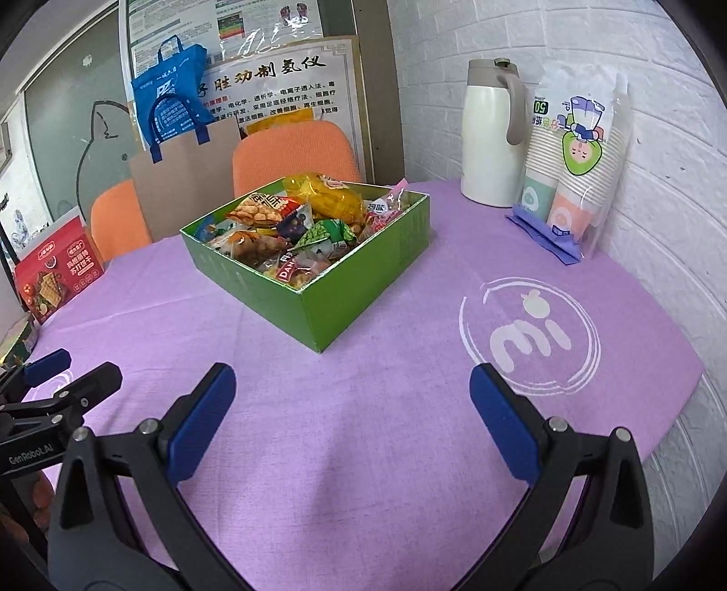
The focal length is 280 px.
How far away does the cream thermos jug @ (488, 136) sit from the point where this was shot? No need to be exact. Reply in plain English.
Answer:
The distance between the lens and the cream thermos jug @ (488, 136) is 36 cm.
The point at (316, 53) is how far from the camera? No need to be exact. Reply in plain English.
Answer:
From the lens, the point at (316, 53) is about 76 cm away.
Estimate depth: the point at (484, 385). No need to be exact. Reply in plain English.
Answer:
Looking through the camera, the point at (484, 385) is about 9 cm away.
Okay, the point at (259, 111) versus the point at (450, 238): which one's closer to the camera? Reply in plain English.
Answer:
Looking at the point at (259, 111) and the point at (450, 238), what sits nearer the lens is the point at (450, 238).
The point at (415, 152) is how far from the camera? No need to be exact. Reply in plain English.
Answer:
The depth at the point at (415, 152) is 94 cm.
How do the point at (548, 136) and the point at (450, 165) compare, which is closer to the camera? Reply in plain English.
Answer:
The point at (548, 136) and the point at (450, 165) differ in depth, and the closer of them is the point at (548, 136).
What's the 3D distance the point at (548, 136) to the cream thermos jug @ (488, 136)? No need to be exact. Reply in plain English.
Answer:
The vector from the point at (548, 136) to the cream thermos jug @ (488, 136) has a length of 11 cm.
